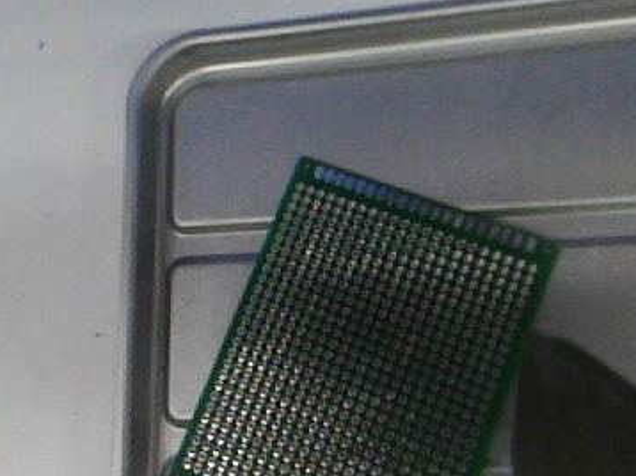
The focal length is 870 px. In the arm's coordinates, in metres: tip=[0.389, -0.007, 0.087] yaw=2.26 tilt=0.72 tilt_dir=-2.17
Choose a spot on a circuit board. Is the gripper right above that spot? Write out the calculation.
Circuit board: at (366, 382)
Spot straight below the gripper: (342, 434)
Offset right in the image ~ 0.006 m
Offset up in the image ~ 0.011 m
Image right, in the arm's axes = (cos(yaw), sin(yaw)) = (cos(2.26), sin(2.26)) = (-0.636, 0.772)
Image up, in the arm's axes = (-sin(yaw), cos(yaw)) = (-0.772, -0.636)
Move = offset right * image right + offset up * image up = 0.006 * (-0.636, 0.772) + 0.011 * (-0.772, -0.636) = (-0.012, -0.002) m
New position = tip + move = (0.389, -0.007) + (-0.012, -0.002) = (0.377, -0.009) m
Distance to move = sqrt((-0.012)**2 + (-0.002)**2) = 0.012 m
Lined up (within 0.02 m)? 0.012 < 0.02, so yes
